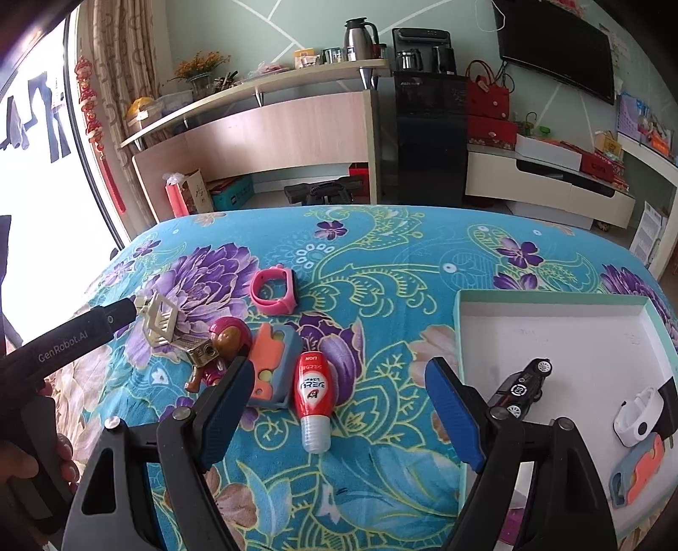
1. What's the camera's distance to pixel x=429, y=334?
20.8 cm
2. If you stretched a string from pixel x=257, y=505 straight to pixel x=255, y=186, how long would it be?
184.3 cm
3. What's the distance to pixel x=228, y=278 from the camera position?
29.5 cm
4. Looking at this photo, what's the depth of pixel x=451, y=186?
107.8 cm
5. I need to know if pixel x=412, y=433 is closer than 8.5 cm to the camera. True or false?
false
